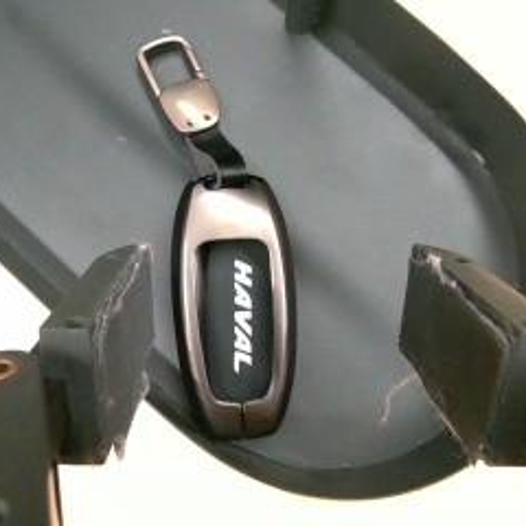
Would the key fob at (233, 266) slide through a gap that the metal clip only barely fits through?

no

If the key fob and the metal clip were moved into a crowded drawer, which would need the larger clear patch, the metal clip or the key fob?

the key fob

Which of the key fob or the metal clip sits with a smaller gap to the image's lower border?

the key fob

